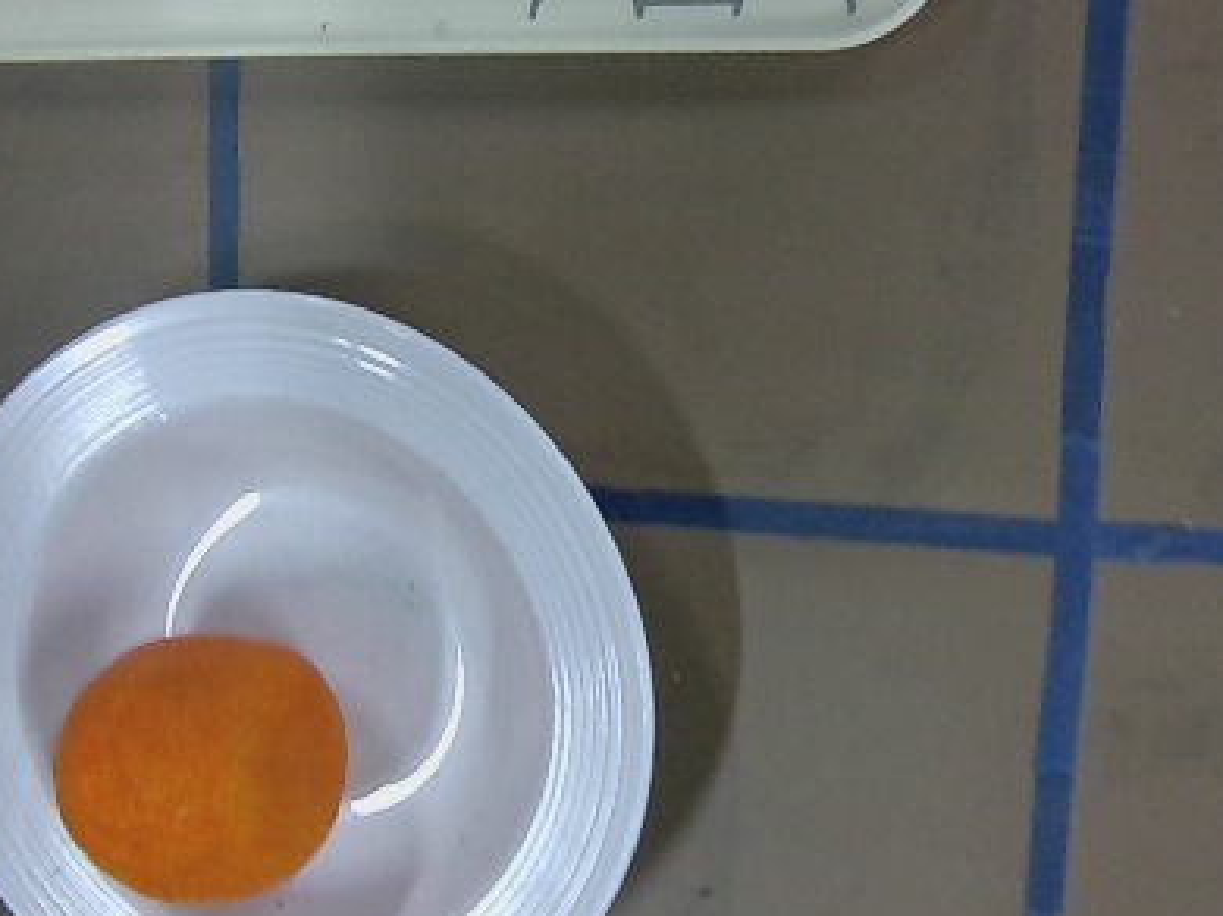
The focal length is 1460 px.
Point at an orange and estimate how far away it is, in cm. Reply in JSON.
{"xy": [199, 748], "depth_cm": 37.9}
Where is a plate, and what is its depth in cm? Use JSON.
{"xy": [271, 465], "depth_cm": 41.9}
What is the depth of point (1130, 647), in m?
0.38
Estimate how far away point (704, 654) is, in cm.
41.0
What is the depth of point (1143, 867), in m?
0.39
